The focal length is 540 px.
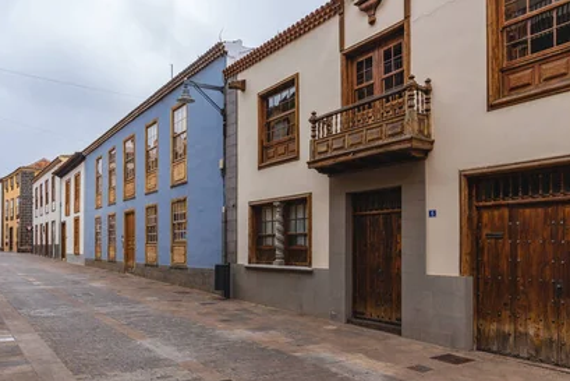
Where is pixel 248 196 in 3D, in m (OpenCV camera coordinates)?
(-0.92, 0.14, 13.72)

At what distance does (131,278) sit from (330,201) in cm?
1236

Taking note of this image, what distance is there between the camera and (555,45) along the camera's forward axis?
279 inches

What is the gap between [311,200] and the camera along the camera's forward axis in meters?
11.4

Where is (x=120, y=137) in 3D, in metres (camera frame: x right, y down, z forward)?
(-7.49, -2.41, 24.51)

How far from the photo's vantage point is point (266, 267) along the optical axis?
12.7 metres

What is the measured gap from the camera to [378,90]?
9.88 meters

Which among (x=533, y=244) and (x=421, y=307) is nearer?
(x=533, y=244)

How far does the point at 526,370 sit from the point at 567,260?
4.79ft

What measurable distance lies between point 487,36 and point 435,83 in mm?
1053

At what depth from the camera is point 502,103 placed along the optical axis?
753cm

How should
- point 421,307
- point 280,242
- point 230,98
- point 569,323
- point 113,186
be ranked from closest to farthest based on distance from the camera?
point 569,323 < point 421,307 < point 280,242 < point 230,98 < point 113,186

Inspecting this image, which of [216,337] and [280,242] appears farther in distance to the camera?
[280,242]

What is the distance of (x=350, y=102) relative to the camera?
10.5m

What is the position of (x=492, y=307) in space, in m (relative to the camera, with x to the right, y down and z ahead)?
(2.91, 1.64, 7.75)

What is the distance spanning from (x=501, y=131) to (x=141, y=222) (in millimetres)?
16660

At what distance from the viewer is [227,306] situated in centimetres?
1272

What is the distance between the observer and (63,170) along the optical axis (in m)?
34.6

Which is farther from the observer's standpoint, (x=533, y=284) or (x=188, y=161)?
(x=188, y=161)

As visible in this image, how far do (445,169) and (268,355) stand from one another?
12.5ft

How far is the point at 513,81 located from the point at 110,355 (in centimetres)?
667

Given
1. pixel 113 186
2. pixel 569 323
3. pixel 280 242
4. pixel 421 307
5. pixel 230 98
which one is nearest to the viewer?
pixel 569 323

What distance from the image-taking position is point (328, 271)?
1084 centimetres
